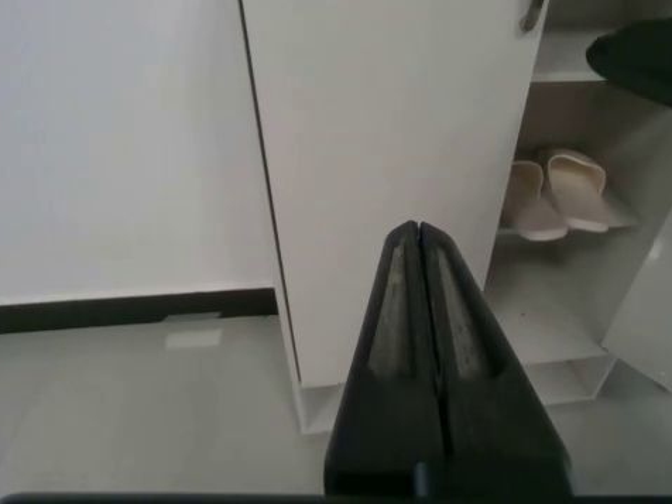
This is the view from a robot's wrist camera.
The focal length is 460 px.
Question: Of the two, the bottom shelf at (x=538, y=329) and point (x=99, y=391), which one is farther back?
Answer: point (x=99, y=391)

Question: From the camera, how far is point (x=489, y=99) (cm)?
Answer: ~42.3cm

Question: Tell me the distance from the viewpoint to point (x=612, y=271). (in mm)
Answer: ~635mm

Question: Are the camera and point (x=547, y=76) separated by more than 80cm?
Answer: no

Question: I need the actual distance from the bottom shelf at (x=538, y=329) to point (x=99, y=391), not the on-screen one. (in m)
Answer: ~0.741m

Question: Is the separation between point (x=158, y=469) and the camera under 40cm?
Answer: no

